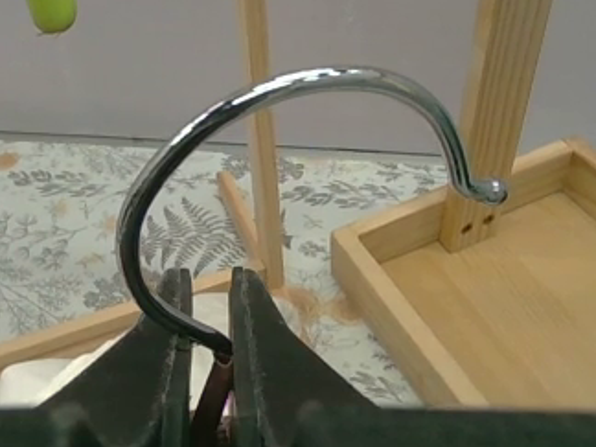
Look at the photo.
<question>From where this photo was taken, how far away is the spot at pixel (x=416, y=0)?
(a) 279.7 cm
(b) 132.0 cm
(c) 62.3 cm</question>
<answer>c</answer>
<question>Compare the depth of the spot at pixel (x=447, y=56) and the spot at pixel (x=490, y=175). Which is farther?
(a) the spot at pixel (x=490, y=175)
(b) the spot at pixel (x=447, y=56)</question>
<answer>b</answer>
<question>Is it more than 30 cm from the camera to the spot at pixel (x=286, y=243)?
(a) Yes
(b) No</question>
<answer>a</answer>
